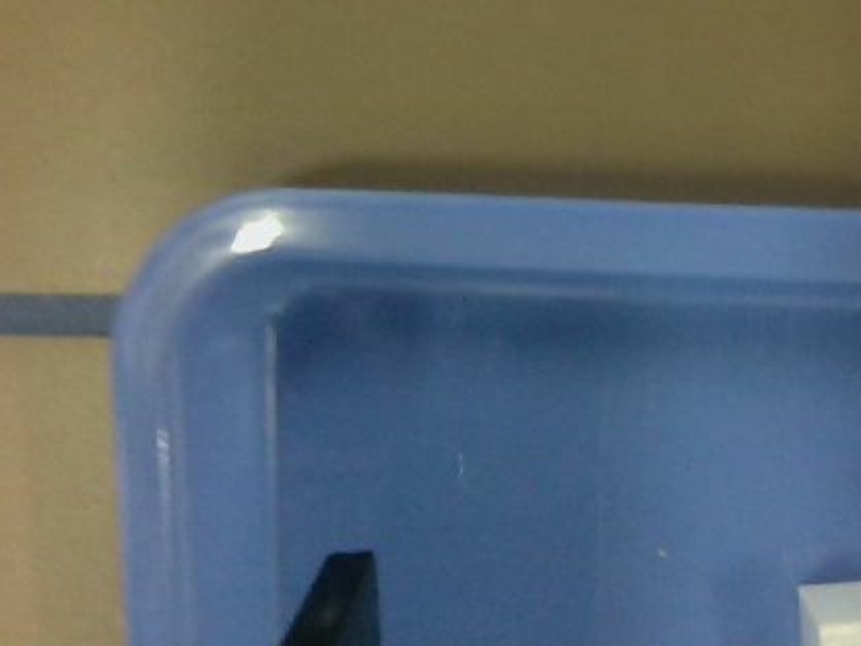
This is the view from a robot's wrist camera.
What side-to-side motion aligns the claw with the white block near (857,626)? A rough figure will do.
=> 5 cm right
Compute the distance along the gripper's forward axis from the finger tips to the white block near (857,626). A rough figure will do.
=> 5 cm
